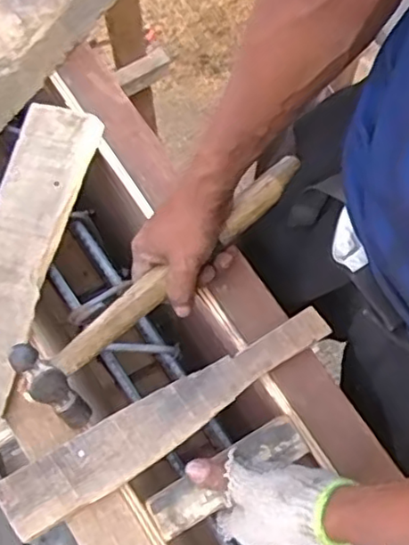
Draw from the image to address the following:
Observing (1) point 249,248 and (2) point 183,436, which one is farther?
(1) point 249,248

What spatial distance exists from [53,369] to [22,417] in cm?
7.8

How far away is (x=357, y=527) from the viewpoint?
445 millimetres

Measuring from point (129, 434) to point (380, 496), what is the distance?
0.746 feet

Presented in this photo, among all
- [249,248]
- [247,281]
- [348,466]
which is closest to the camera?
[348,466]

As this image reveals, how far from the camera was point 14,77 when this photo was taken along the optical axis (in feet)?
2.13

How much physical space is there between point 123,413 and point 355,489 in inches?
8.50

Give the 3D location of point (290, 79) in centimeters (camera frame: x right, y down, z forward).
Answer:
(6.2, -13.9, 45.7)

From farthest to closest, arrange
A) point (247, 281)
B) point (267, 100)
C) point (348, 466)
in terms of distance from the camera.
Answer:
1. point (247, 281)
2. point (348, 466)
3. point (267, 100)

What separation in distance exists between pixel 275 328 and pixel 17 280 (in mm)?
253

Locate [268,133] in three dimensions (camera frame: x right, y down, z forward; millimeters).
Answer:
(51, -110, 500)

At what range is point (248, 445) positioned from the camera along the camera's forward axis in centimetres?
54.4

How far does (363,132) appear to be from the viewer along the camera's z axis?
17.22 inches

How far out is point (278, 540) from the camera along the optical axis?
0.50 m

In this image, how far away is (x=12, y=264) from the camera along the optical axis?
1.999ft

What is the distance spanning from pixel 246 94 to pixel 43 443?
36.2 centimetres

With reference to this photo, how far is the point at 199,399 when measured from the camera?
0.56 m

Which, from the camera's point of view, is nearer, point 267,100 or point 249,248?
point 267,100

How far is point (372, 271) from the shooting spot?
1.453 feet

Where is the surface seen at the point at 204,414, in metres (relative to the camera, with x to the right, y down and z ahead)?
(0.000, 0.130, 0.562)

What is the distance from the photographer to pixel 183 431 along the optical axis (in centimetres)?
55.8

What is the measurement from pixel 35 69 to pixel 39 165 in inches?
4.17

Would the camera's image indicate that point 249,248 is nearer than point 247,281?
No
